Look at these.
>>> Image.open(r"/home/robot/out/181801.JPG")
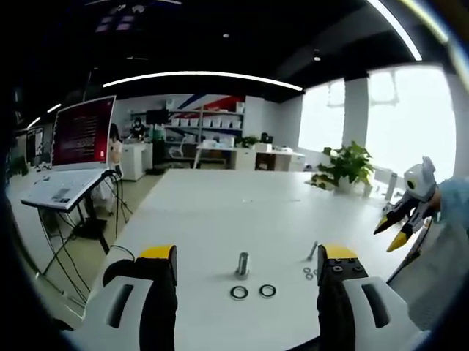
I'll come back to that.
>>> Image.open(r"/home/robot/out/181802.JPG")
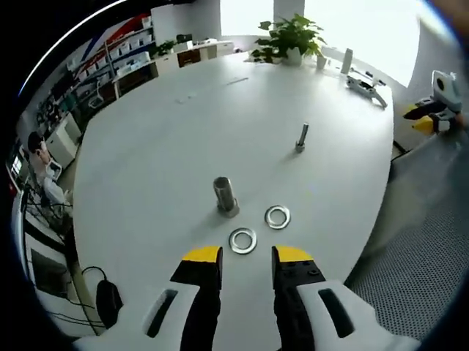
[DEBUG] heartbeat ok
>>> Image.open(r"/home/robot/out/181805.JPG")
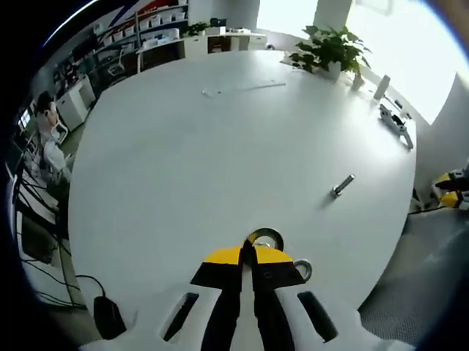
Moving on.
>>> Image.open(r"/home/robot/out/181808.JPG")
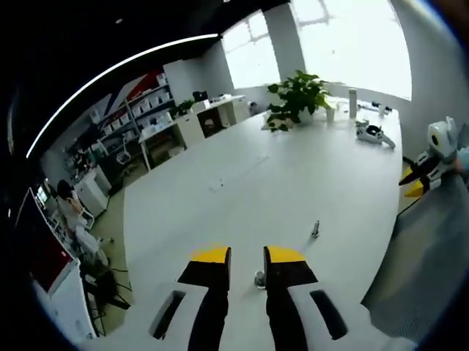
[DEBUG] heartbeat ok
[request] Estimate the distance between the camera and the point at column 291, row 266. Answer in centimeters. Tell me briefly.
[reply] About 8 centimeters from the camera.
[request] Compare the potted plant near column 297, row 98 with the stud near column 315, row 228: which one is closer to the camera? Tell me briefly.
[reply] The stud is nearer the lens.
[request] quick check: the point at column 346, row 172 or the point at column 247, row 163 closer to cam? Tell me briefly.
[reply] The point at column 346, row 172, I think.
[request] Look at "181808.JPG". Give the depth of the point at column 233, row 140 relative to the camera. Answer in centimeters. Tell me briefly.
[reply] Close to 95 centimeters.
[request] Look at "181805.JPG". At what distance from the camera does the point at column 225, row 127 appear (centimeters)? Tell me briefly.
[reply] Looks like 31 centimeters.
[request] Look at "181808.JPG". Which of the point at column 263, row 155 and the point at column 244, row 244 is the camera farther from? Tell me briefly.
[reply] The point at column 263, row 155 is deeper.
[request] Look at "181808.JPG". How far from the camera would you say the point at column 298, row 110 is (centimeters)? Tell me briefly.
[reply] It's 81 centimeters away.
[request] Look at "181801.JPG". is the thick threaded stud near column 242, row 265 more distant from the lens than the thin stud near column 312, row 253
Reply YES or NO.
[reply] NO
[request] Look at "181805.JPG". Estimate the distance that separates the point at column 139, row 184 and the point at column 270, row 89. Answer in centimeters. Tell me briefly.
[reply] About 45 centimeters.
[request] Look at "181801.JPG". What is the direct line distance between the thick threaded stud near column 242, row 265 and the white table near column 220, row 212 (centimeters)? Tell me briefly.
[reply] Estimated: 31 centimeters.
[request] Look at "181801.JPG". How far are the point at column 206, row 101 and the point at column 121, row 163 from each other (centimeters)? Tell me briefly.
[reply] Somewhere around 382 centimeters.
